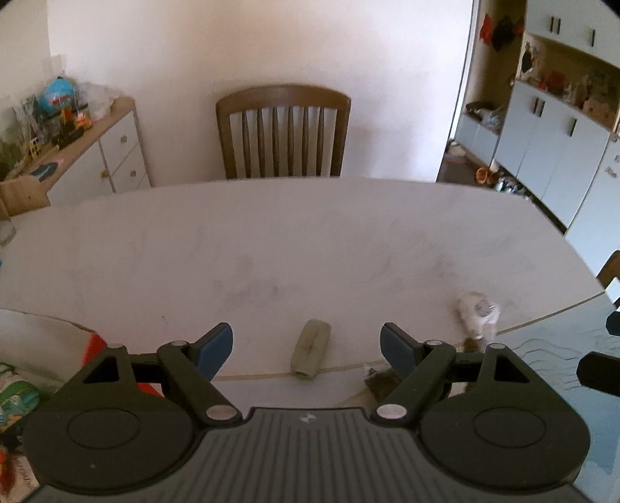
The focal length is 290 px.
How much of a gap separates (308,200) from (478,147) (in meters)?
2.70

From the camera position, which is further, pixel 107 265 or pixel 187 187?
pixel 187 187

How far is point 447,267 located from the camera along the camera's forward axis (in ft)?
1.04

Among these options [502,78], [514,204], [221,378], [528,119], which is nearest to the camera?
[221,378]

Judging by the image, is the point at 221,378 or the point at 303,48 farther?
the point at 303,48

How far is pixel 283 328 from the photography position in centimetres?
25.0

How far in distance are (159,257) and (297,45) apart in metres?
0.92

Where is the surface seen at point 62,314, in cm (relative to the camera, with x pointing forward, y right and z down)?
(23.3, -27.4, 6.1)

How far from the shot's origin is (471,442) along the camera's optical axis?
4.4 cm

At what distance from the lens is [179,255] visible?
0.31 meters

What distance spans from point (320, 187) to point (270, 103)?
0.61 meters

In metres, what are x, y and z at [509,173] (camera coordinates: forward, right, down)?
(2.000, 1.744, -0.743)

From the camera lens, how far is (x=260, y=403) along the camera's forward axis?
20.0 centimetres

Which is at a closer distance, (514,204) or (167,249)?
(167,249)

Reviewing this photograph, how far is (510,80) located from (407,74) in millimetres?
1863

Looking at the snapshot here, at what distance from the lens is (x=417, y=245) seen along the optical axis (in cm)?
33.9

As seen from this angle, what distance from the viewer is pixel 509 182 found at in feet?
6.60

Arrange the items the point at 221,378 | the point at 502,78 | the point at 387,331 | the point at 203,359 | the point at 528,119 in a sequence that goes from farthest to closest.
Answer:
the point at 502,78 → the point at 528,119 → the point at 221,378 → the point at 387,331 → the point at 203,359

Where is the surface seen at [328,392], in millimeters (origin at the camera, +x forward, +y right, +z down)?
(211, 15, 104)

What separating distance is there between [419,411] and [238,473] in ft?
0.15

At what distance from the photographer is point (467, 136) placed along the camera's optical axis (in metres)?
2.41

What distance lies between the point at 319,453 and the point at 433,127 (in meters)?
1.39

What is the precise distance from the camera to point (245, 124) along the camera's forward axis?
0.89m
